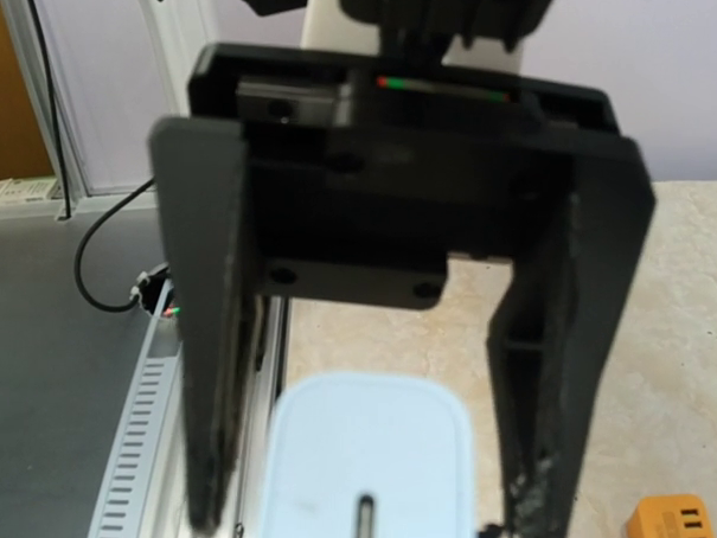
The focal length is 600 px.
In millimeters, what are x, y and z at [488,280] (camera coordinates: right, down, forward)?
(134, 12, 613)

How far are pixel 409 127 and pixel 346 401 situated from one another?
0.061m

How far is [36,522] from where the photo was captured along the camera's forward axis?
412mm

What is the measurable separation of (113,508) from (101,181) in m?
0.493

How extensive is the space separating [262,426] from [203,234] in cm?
39.5

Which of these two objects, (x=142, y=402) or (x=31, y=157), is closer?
(x=142, y=402)

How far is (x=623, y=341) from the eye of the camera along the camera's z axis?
0.536m

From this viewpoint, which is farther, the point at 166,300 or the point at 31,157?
the point at 31,157

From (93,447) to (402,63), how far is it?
0.450 metres

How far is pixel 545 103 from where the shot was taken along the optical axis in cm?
13.7

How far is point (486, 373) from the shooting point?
516 mm

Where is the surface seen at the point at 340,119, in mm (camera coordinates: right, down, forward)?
(-4, -30, 120)

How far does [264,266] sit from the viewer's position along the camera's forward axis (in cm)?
15.5

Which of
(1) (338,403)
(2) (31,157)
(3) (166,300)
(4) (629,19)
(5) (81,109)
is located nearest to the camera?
(1) (338,403)

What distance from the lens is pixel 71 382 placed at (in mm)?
525

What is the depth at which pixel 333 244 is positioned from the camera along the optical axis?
0.515ft

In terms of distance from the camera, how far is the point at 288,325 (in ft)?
1.885

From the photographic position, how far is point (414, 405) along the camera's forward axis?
0.265 feet

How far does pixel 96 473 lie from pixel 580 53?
68.4 centimetres

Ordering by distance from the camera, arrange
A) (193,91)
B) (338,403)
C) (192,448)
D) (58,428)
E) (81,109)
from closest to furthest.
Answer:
1. (338,403)
2. (192,448)
3. (193,91)
4. (58,428)
5. (81,109)

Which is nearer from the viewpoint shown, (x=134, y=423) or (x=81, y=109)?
(x=134, y=423)

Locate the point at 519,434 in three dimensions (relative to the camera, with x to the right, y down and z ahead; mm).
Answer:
(35, 36, 127)
